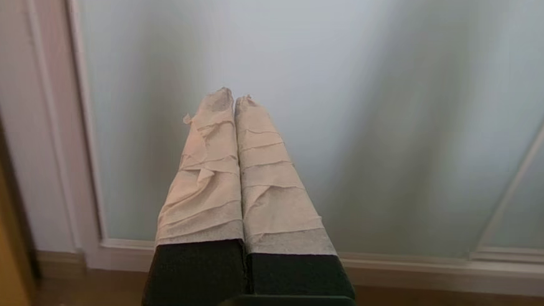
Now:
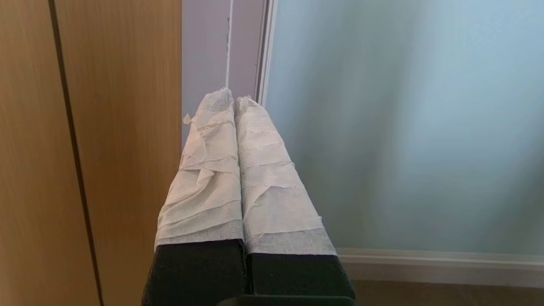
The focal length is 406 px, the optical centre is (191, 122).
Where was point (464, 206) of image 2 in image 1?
[323, 191]
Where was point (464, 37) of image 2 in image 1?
[278, 21]
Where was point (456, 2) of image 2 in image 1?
out of view
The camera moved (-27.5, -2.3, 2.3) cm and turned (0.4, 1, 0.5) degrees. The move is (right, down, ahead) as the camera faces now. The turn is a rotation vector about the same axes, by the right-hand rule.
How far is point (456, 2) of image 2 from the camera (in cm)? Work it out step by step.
In image 1: out of view, so can't triangulate
Depth by eye ≈ 55.0 cm
